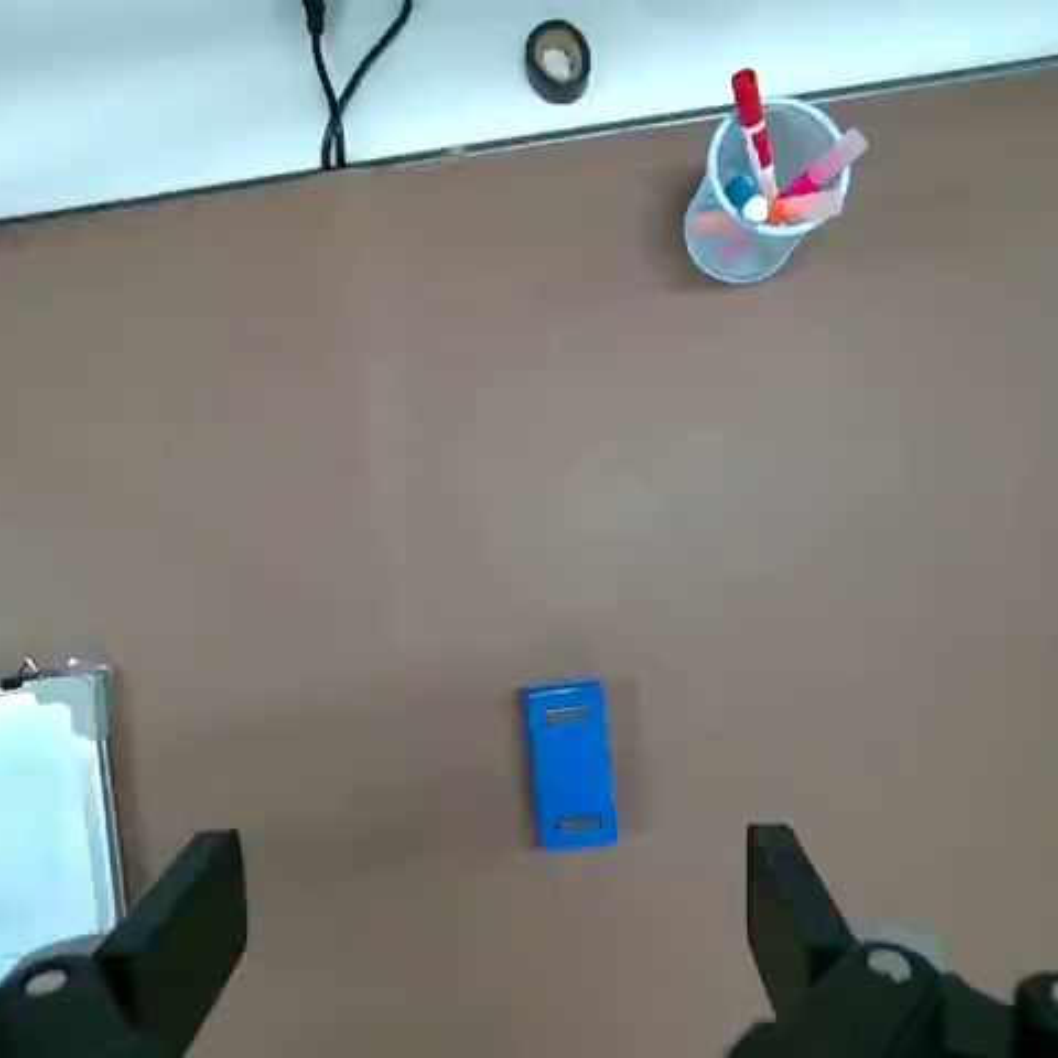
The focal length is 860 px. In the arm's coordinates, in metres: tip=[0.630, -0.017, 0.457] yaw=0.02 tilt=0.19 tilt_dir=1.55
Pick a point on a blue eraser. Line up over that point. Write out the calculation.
Blue eraser: at (569, 732)
Spot straight below the gripper: (536, 659)
Gap right in the picture ≈ 0.022 m
Gap up in the picture ≈ -0.045 m
Picture right, in the arm's axes = (cos(yaw), sin(yaw)) = (cos(0.02), sin(0.02)) = (1.000, 0.020)
Picture up, in the arm's axes = (-sin(yaw), cos(yaw)) = (-0.020, 1.000)
Move = gap right × picture right + gap up × picture up = 0.022 × (1.000, 0.020) + (-0.045) × (-0.020, 1.000) = (0.023, -0.045) m
Target = tip + move = (0.630, -0.017) + (0.023, -0.045) = (0.653, -0.062) m
Distance to move = √(0.023² + (-0.045)²) = 0.051 m
Lined up before the move (within 0.02 m)? 0.051 ≥ 0.02, so no
